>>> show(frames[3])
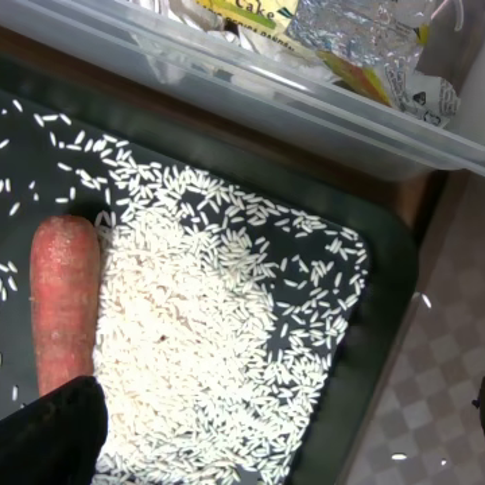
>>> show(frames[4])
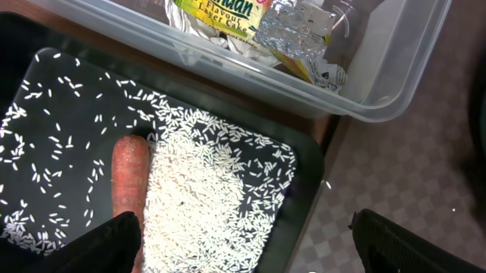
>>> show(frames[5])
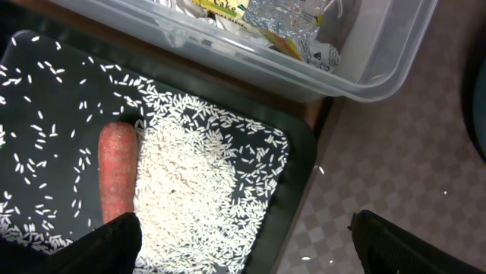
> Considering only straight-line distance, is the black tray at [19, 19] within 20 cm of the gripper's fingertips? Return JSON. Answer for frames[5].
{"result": false}
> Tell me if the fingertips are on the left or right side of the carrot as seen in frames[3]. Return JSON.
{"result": "right"}
